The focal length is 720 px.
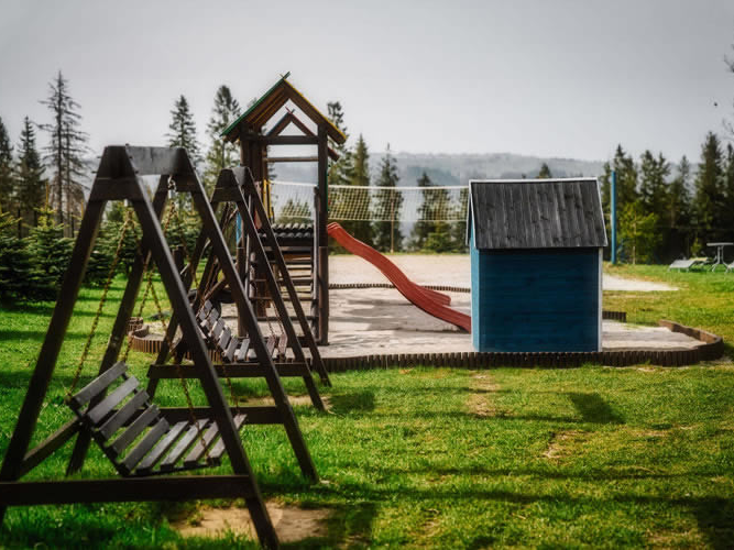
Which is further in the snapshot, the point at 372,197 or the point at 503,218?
the point at 372,197

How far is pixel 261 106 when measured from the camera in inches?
457

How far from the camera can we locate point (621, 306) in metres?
16.8

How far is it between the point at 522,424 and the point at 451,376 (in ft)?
8.00

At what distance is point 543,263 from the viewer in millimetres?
10020

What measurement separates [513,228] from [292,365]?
4.39 meters

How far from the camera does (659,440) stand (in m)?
5.88

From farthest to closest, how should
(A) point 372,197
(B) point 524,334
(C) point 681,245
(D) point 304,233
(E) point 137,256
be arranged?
1. (C) point 681,245
2. (A) point 372,197
3. (D) point 304,233
4. (B) point 524,334
5. (E) point 137,256

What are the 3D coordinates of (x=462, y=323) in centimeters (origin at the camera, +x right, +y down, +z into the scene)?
(171, 88, 1282)

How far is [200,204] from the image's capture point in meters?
4.61

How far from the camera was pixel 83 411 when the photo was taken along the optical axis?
13.2 feet

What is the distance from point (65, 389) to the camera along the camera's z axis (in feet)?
25.7

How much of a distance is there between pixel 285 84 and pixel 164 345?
5.98m

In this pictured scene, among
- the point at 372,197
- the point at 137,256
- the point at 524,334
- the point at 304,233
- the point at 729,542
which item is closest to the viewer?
the point at 729,542

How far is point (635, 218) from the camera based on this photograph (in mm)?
59146

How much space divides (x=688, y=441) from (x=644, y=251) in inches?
2275

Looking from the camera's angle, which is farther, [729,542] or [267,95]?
[267,95]

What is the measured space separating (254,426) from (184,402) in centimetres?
130

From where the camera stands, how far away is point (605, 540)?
3.87m

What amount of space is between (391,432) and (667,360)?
5008mm

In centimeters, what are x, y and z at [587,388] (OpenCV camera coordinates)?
(248, 128, 804)

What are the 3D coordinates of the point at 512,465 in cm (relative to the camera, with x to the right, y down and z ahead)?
(106, 140, 523)

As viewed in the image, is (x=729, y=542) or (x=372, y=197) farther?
(x=372, y=197)
